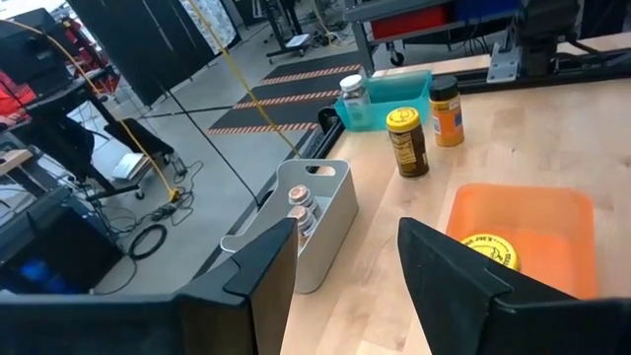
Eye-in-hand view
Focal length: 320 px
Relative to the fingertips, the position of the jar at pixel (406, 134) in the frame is higher.
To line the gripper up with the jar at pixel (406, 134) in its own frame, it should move 119 millimeters right and 42 millimeters down.
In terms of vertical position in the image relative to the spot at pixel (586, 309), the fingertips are further up.
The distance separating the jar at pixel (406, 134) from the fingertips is 392 millimeters.
